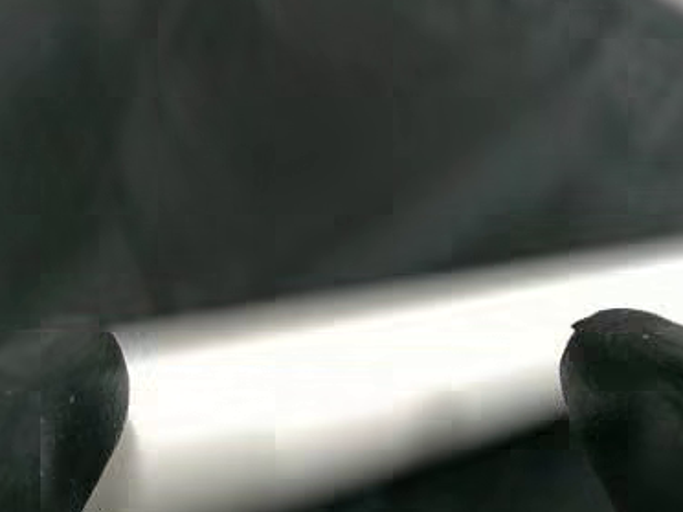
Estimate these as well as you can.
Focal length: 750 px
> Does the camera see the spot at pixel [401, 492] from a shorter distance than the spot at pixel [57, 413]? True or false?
False
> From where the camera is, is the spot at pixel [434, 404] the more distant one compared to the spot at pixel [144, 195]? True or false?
False
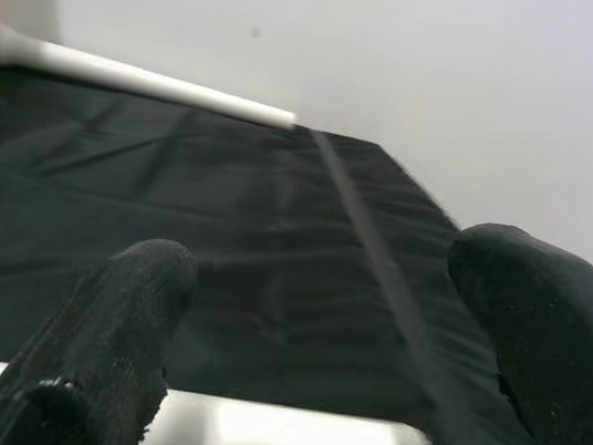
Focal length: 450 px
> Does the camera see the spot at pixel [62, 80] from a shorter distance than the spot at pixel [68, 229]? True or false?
False
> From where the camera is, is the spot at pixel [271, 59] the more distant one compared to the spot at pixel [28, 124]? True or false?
True
